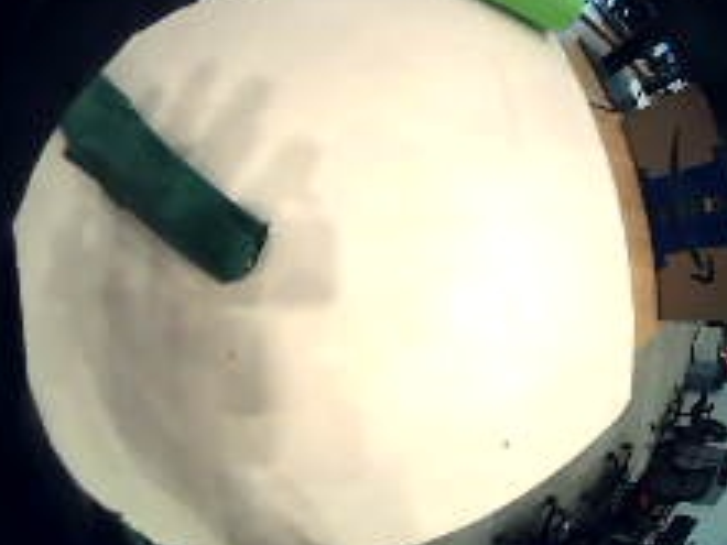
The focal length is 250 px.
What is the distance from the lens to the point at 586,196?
0.537 feet

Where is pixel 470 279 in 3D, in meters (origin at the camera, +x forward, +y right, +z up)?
(0.127, 0.056, -0.004)

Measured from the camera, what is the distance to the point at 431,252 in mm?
121

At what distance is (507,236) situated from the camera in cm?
13.5

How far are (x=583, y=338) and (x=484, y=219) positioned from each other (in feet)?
0.450

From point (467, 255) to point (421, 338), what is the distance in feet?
0.163

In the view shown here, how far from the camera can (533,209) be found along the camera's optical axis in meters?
0.143

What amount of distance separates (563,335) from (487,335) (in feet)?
0.254

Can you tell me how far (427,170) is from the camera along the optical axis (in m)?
0.122

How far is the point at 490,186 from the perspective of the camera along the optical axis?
0.437 ft

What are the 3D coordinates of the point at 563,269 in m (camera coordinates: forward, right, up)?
(0.149, 0.142, 0.001)

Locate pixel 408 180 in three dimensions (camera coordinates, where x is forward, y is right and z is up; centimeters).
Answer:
(11.9, 2.1, 4.6)

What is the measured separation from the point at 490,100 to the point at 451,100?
0.123 ft

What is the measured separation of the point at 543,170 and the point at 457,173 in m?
0.084

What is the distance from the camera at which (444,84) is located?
12.8 cm

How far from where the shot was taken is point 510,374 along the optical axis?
0.132m

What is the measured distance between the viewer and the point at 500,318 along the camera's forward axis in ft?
0.430

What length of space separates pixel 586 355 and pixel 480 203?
160 millimetres
